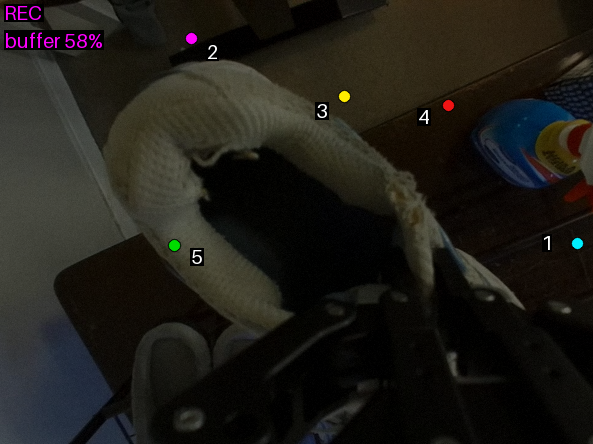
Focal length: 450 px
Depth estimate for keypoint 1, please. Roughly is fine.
25 inches
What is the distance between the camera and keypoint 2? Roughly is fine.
55 inches
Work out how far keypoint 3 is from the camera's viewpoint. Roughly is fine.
54 inches
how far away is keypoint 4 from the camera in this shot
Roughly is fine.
24 inches
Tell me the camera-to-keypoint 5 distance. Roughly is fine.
6 inches
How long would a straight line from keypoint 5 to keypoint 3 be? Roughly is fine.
52 inches
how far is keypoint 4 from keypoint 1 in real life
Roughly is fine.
11 inches
